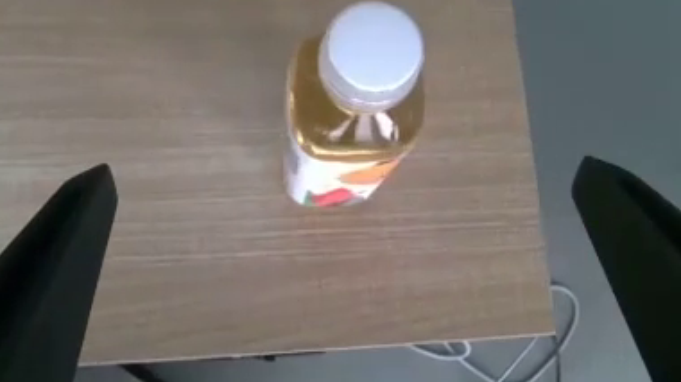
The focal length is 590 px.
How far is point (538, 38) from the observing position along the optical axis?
1.283 metres

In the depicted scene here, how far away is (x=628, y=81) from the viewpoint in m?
1.294

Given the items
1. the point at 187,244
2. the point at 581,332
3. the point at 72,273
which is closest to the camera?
the point at 72,273

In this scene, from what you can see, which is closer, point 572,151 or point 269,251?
point 269,251

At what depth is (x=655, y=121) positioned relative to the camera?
128.2 cm

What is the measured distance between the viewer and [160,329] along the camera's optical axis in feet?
1.165

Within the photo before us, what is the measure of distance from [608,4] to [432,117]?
1106mm

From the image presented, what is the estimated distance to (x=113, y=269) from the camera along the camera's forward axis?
0.360 metres

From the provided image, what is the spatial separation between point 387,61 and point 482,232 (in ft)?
0.652

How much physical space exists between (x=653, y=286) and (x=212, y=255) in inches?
11.93

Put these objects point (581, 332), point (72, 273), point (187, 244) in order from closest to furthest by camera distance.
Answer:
point (72, 273) < point (187, 244) < point (581, 332)

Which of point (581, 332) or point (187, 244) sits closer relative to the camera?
point (187, 244)

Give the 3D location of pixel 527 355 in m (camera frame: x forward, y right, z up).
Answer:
(1.108, 0.343, -0.306)

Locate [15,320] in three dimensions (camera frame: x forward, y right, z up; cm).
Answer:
(8.0, -4.6, -1.8)

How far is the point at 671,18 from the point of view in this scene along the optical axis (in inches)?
52.97

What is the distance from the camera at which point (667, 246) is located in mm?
97

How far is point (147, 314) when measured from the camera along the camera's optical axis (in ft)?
1.168

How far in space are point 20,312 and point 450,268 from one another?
334 millimetres

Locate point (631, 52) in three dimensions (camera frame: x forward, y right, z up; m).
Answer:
(1.311, 0.615, 0.293)

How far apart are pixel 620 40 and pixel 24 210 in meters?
1.286

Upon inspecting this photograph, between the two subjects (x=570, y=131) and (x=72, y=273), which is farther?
(x=570, y=131)

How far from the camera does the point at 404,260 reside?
388mm

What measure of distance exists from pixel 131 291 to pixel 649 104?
1.235 m
